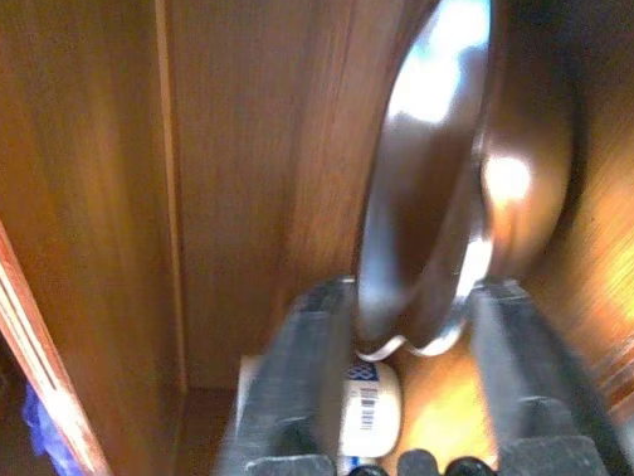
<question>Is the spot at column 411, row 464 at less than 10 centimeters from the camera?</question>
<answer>Yes.</answer>
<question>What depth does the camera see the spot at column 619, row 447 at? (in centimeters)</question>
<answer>Roughly 6.8 centimeters.</answer>
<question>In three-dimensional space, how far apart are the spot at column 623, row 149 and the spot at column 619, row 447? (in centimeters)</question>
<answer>Roughly 8.8 centimeters.</answer>
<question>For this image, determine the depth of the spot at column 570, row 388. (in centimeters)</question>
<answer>Roughly 7.4 centimeters.</answer>
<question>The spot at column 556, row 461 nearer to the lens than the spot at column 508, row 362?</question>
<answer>Yes.</answer>
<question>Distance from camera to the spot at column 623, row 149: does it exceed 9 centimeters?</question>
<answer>Yes.</answer>
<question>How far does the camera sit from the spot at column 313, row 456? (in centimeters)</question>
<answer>Roughly 6.4 centimeters.</answer>
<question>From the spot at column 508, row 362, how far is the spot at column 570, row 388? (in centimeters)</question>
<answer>Roughly 1.0 centimeters.</answer>
